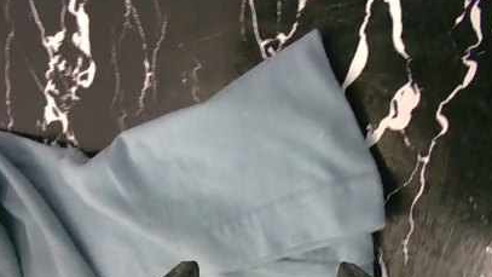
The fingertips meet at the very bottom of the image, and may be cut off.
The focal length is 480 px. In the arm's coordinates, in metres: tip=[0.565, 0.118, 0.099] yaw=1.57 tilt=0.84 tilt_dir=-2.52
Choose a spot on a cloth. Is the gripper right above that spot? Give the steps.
Cloth: at (29, 238)
Going straight down, the gripper lands at: (364, 220)
Offset right in the image ≈ -0.296 m
Offset up in the image ≈ -0.055 m
Image right, in the arm's axes = (cos(yaw), sin(yaw)) = (cos(1.57), sin(1.57)) = (0.001, 1.000)
Image up, in the arm's axes = (-sin(yaw), cos(yaw)) = (-1.000, 0.001)
Move = offset right · image right + offset up · image up = -0.296 · (0.001, 1.000) + (-0.055) · (-1.000, 0.001) = (0.055, -0.296) m
New position = tip + move = (0.565, 0.118) + (0.055, -0.296) = (0.620, -0.178) m
Distance to move = √(0.055² + (-0.296)²) = 0.301 m
Lined up (within 0.02 m)? 0.301 ≥ 0.02, so no
